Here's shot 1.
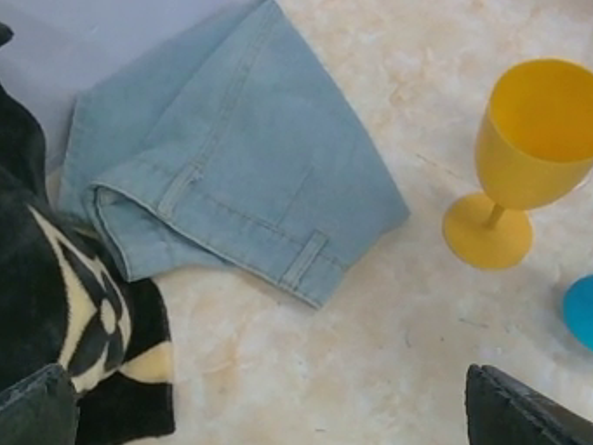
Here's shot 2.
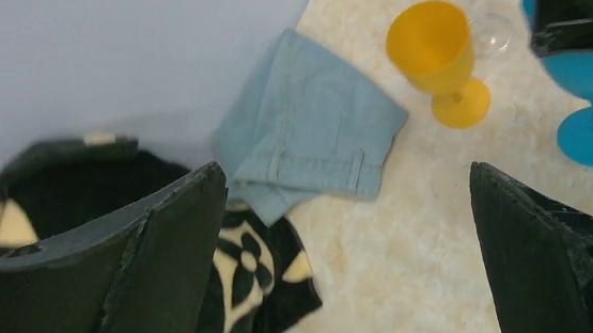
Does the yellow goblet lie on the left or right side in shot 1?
Right
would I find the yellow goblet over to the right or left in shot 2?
Right
